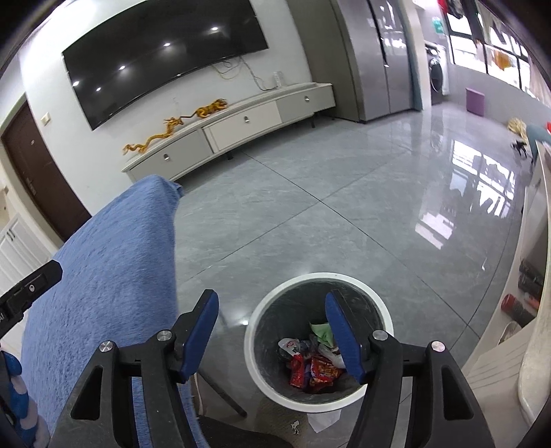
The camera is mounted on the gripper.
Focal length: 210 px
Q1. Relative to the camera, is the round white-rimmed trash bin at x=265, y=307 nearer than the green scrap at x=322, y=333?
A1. Yep

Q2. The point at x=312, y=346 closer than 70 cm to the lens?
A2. Yep

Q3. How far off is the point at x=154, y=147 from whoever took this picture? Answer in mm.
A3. The camera is separated from the point at x=154, y=147 by 1197 mm.

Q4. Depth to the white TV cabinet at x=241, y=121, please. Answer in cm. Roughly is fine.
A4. The distance between the lens and the white TV cabinet at x=241, y=121 is 137 cm.

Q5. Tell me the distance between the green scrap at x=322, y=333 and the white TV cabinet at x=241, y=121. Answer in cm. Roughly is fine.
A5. A straight line from the green scrap at x=322, y=333 to the white TV cabinet at x=241, y=121 would be 147 cm long.

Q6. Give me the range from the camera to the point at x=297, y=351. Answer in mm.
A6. The point at x=297, y=351 appears at a camera distance of 401 mm.

